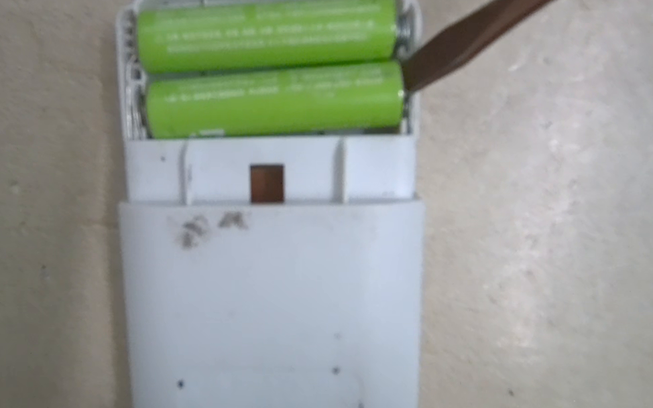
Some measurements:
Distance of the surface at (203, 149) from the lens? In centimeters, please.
It's about 7 cm away.
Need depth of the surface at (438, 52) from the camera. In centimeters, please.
8 cm.
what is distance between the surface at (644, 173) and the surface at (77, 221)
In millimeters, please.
Around 112 mm.
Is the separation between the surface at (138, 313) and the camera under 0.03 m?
no
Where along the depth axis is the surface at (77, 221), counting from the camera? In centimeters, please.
Around 9 cm.
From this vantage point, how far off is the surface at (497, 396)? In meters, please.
Its depth is about 0.10 m.
